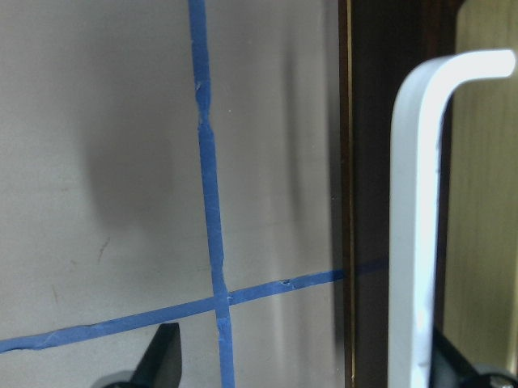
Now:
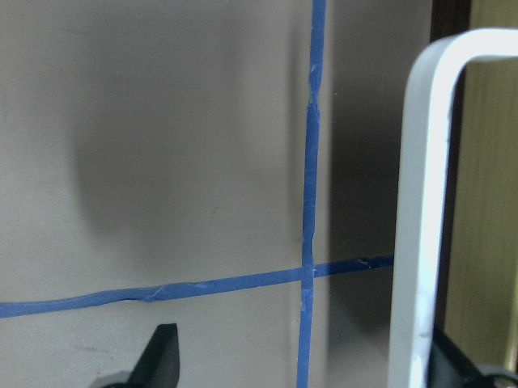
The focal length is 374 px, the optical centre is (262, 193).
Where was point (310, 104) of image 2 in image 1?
[200, 125]
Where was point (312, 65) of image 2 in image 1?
[198, 82]
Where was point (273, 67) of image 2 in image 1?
[150, 89]
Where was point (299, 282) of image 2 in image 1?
[212, 312]
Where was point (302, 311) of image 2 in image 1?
[220, 341]
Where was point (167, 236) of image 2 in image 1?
[51, 280]
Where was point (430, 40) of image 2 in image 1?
[336, 40]
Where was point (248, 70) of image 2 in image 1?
[121, 95]
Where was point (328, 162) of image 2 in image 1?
[230, 184]
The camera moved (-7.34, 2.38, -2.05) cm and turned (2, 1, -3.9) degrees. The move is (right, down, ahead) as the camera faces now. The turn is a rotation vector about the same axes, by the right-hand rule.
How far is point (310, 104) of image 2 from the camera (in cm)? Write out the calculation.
Match in image 1: (200, 125)
Lens distortion: small
With the camera's turn undone = (200, 125) rotated by (-2, -1, 3.9) degrees = (198, 134)
Disparity in x = 198 - 310 = -112 px
Pixels from centre = 198 - 262 = -64 px
Depth = (focal length * move right - pixels from centre * move ahead) / disparity = (374 * (-7.34) - (-64) * (-2.05)) / (-112) = (-2745.16 - 131.2) / (-112) = -2876.36 / (-112) = 25.7 cm
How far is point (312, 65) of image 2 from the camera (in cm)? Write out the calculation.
Match in image 1: (198, 82)
Lens distortion: small
With the camera's turn undone = (198, 82) rotated by (-2, -1, 3.9) degrees = (199, 91)
Disparity in x = 199 - 312 = -113 px
Pixels from centre = 199 - 262 = -63 px
Depth = (focal length * move right - pixels from centre * move ahead) / disparity = (374 * (-7.34) - (-63) * (-2.05)) / (-113) = (-2745.16 - 129.15) / (-113) = -2874.31 / (-113) = 25.4 cm
